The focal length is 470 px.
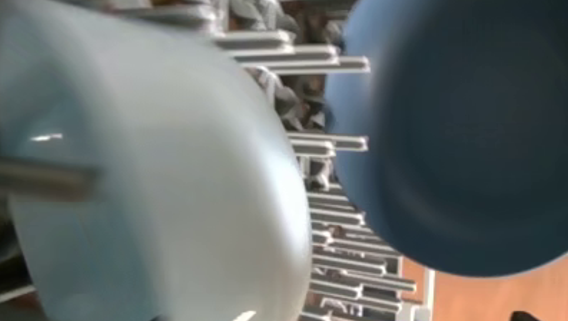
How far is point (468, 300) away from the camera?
26.28 inches

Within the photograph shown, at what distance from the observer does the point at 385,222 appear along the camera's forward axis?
1.049 feet

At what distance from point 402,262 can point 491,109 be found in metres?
0.286

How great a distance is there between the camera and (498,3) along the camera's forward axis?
10.61 inches

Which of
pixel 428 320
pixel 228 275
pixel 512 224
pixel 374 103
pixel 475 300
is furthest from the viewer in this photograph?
pixel 475 300

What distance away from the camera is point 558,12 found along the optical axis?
0.792 ft

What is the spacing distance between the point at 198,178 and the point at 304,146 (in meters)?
0.225

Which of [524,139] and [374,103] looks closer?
[524,139]

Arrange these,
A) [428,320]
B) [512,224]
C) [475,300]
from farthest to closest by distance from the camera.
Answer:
[475,300] > [428,320] > [512,224]

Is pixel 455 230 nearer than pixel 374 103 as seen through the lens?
Yes

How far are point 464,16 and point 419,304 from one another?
355 mm

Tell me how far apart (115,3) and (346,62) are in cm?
14.5

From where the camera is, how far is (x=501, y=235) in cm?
27.2

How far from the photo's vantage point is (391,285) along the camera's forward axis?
48.3cm

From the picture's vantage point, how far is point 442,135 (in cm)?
31.2

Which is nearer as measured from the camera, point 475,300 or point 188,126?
point 188,126

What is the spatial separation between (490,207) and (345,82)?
131 mm

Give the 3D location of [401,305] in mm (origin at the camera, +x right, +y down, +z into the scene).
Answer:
(137, 170, 523)

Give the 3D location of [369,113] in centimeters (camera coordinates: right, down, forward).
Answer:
(6.3, -3.3, 33.2)

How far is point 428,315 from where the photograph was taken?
0.525 metres

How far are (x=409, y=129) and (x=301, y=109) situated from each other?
3.53 inches

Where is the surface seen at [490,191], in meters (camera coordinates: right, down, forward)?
(0.135, 0.020, 0.289)

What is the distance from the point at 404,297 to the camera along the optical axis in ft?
1.742
